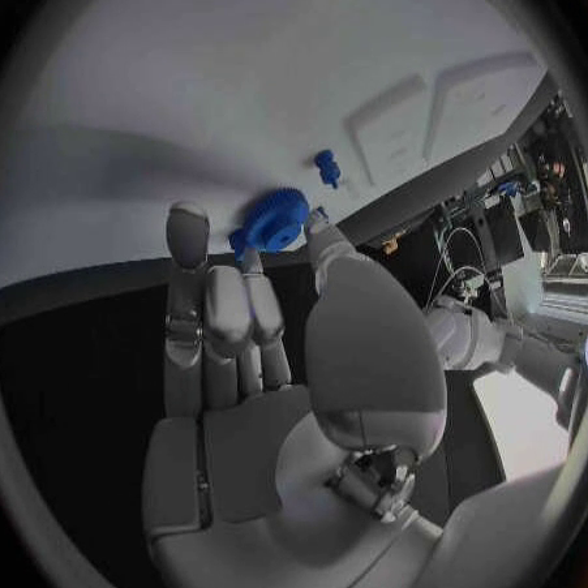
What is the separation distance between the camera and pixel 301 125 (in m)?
0.074

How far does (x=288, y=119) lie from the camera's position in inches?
2.66

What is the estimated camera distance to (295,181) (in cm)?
12.2

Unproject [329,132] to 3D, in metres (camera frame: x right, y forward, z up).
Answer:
(0.021, 0.084, 0.075)

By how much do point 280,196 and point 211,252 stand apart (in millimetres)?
96

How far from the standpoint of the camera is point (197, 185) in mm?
82

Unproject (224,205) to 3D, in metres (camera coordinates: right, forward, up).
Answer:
(-0.049, 0.112, 0.050)

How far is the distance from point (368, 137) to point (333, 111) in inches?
1.33

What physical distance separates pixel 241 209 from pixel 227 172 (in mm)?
42

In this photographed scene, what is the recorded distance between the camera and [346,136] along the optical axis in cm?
9.1

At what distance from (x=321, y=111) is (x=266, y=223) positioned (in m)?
0.080

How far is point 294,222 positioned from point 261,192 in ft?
0.111

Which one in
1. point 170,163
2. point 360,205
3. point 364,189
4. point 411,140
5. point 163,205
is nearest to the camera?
point 170,163

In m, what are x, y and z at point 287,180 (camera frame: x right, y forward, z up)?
(-0.005, 0.117, 0.066)

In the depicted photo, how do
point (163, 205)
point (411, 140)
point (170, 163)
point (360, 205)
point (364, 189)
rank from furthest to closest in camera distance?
1. point (360, 205)
2. point (364, 189)
3. point (411, 140)
4. point (163, 205)
5. point (170, 163)

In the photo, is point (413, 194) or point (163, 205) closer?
point (163, 205)

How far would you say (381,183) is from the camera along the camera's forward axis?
0.171 meters

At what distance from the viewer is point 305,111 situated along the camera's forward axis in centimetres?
6.6

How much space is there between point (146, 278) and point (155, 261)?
4.0cm

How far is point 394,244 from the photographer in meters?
1.941

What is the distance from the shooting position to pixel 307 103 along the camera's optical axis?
6.2cm

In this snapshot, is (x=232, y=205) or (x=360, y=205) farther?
(x=360, y=205)
